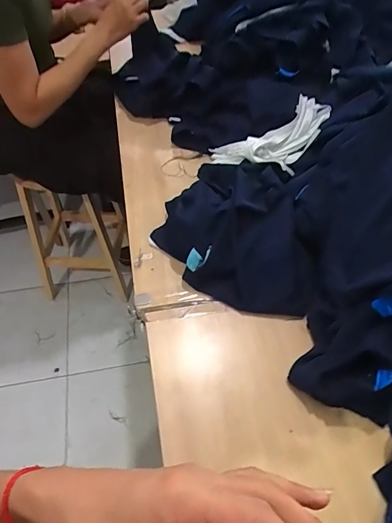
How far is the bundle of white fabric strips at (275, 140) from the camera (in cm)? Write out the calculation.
Edges: (212, 163), (314, 99)
Actual span: about 24.2 cm
Span in pixels = sqrt((314 - 212)^2 + (163 - 99)^2) = 120 px
Focal length: about 400 px
Distance = focal length * actual span / span in pixels = 400 * 24.2 / 120 = 80.7 cm
